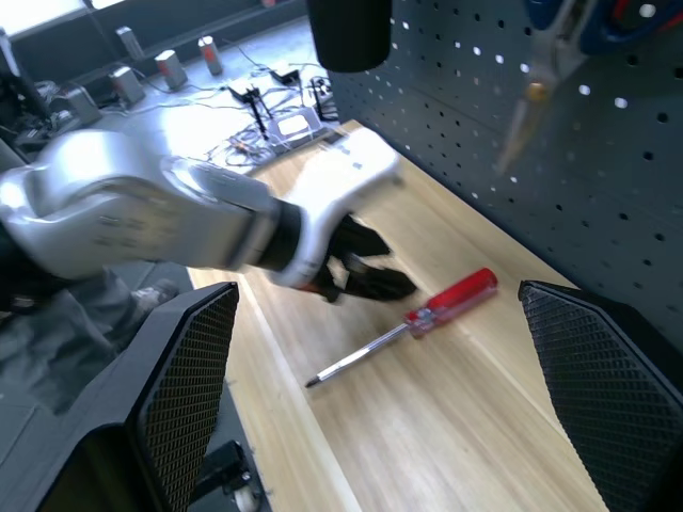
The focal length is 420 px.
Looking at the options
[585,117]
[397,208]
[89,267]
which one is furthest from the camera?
[397,208]

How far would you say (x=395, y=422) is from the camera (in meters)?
0.305

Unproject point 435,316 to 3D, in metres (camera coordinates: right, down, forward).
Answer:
(0.082, 0.050, 0.347)

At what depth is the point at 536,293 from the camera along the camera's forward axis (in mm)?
97

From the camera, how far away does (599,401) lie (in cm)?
7.4

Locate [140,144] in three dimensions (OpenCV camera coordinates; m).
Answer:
(-0.104, -0.059, 0.221)

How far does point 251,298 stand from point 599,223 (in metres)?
0.304

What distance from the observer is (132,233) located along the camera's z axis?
211 mm

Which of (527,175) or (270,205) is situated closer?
(270,205)

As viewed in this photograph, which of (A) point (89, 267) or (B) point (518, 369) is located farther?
(B) point (518, 369)

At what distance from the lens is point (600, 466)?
0.242 ft

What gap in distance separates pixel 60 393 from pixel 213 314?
1025 millimetres

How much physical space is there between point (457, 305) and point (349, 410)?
0.398 feet

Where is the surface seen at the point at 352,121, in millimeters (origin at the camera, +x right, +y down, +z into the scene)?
(23, -193, 604)

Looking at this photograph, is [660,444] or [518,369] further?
[518,369]

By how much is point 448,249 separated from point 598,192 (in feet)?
0.478

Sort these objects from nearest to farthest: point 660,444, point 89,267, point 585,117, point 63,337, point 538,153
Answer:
point 660,444
point 89,267
point 585,117
point 538,153
point 63,337

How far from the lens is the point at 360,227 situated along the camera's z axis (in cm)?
31.7

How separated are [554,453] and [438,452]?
0.074 m

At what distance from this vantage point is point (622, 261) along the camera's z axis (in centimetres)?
29.1

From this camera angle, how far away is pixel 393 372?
0.332m

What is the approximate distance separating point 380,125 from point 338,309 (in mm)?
271

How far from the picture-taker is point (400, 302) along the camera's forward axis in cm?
37.5
